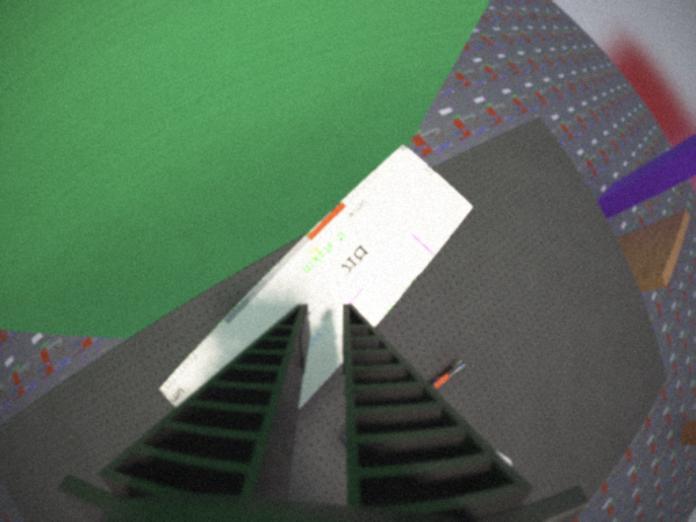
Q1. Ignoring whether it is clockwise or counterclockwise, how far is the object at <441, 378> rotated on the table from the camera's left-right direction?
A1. 34°

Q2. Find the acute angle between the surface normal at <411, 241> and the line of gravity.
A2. 0°

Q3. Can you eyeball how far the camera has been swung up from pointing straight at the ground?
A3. 16°

